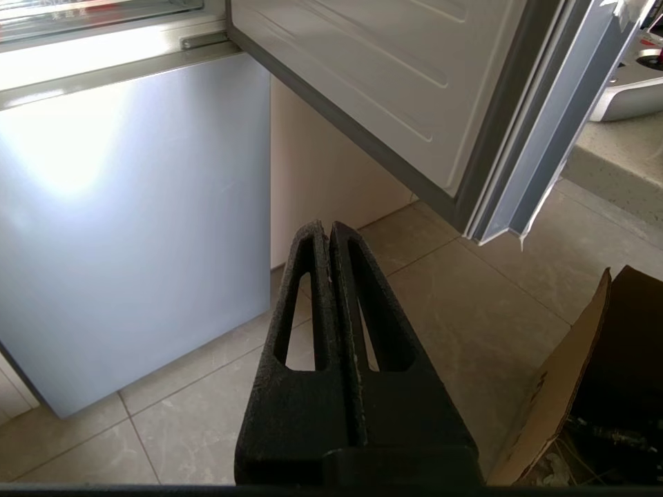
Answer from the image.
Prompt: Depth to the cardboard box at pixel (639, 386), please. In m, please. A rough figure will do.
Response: 1.14 meters.

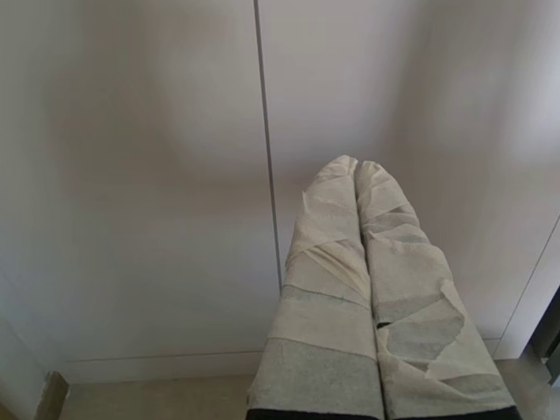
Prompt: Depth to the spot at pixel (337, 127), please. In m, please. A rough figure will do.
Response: 0.67 meters.

